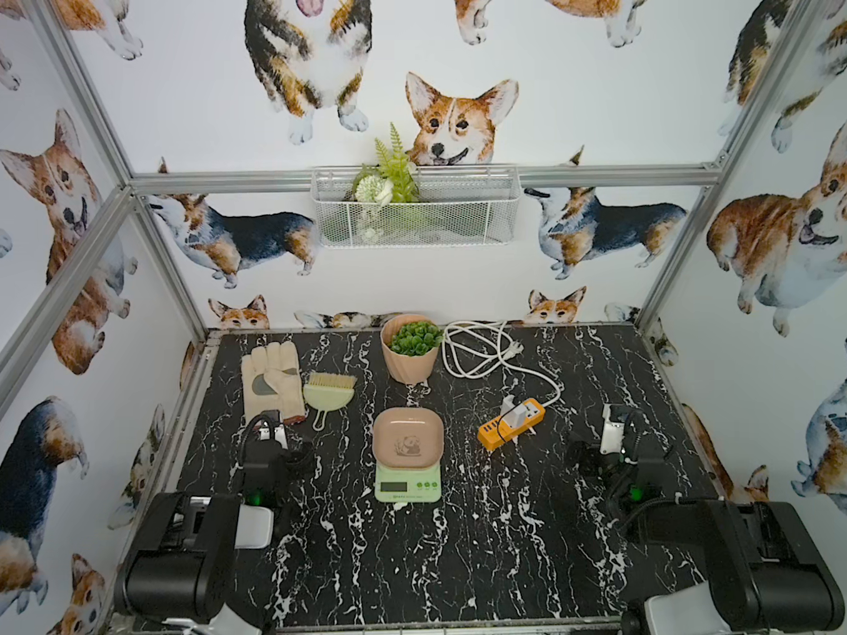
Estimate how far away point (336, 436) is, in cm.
103.7
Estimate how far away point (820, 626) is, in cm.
44.6
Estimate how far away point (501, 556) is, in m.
0.864
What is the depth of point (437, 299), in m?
1.222
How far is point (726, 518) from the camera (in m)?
0.494
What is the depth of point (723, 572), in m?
0.480
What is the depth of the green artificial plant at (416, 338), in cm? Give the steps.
True span ~ 11.4 cm
Endpoints: (393, 349), (439, 326)
Span in the image = sqrt((439 - 393)**2 + (349 - 326)**2) = 51 px
Focal length ~ 470 px
Distance = focal length * true span / span in the image = 470 * 11.4 / 51 = 105.1 cm
